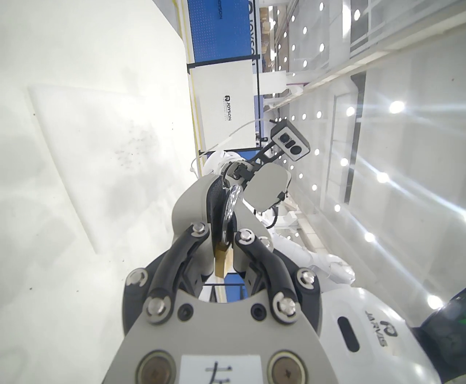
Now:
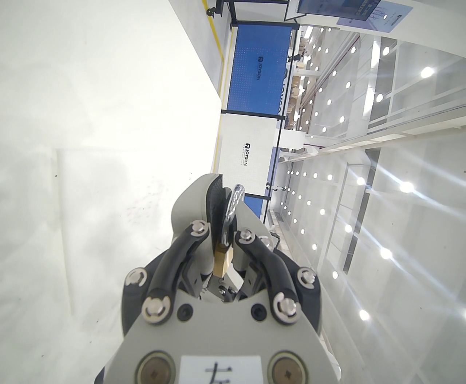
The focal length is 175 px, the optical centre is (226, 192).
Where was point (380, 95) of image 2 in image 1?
[357, 12]
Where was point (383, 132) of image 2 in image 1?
[365, 52]
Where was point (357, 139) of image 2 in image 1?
[341, 66]
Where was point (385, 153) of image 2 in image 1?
[371, 75]
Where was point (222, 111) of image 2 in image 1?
[190, 64]
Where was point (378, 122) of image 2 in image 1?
[359, 43]
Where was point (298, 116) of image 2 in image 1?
[275, 54]
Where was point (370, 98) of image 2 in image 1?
[347, 17]
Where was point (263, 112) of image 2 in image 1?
[235, 55]
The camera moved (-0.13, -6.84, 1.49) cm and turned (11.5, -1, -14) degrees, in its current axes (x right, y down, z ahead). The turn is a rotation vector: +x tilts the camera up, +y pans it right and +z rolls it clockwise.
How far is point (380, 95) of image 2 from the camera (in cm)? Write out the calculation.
Match in image 1: (357, 12)
Lens distortion: too large to triangulate
Estimated depth ≈ 371.0 cm
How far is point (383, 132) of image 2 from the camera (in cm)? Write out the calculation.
Match in image 1: (365, 52)
Lens distortion: too large to triangulate
Estimated depth ≈ 352.9 cm
